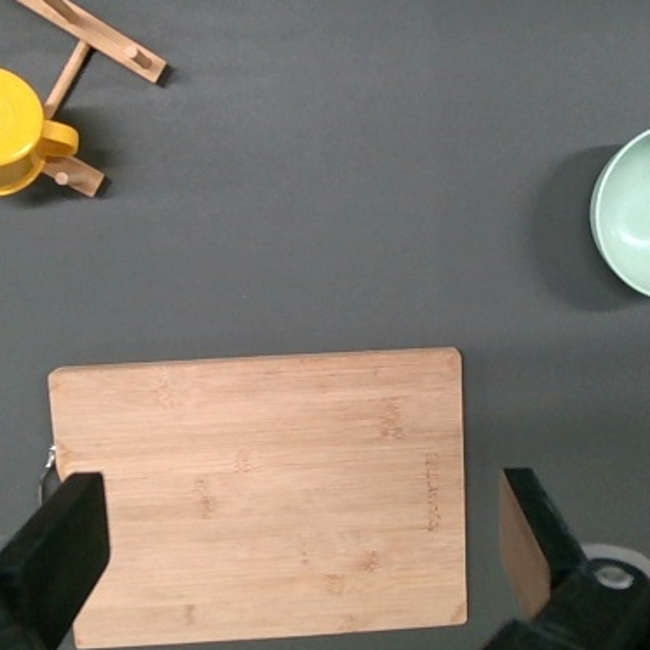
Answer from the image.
Which way is the cutting board at [262, 492] from the fingertips, left or right, and how far in cm?
left by 6.2 centimeters

Please estimate how far the cutting board at [262, 492] lies ahead of the gripper tips along its pointing axis. Measure in cm.
37.7 centimeters

